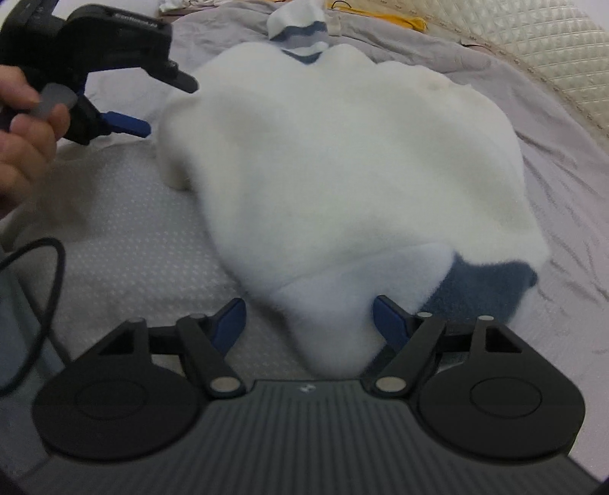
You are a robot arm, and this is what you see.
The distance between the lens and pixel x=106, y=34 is 12.4 cm.
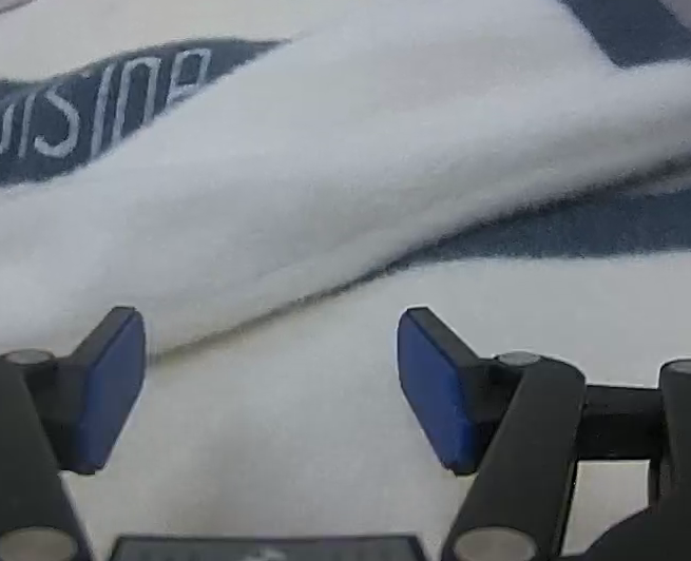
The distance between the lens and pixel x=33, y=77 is 41.7 cm.
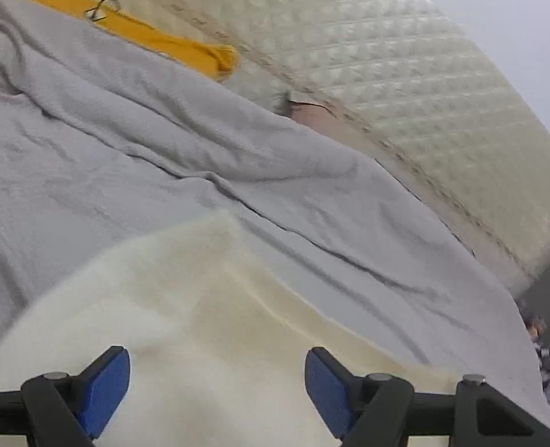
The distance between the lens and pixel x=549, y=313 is 142.3 cm.
